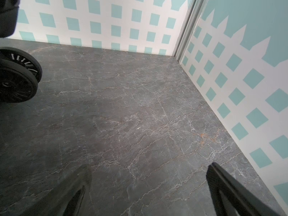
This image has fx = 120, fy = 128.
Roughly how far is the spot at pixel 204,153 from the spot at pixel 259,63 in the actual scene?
21.1 cm
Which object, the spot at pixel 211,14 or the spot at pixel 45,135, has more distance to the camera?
the spot at pixel 211,14
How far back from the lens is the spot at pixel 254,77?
25.0 cm
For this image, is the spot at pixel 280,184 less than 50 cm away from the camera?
yes
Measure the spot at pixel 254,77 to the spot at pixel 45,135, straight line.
40.1 cm
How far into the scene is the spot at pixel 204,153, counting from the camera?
21.7 cm
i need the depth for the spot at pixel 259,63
24.0 cm
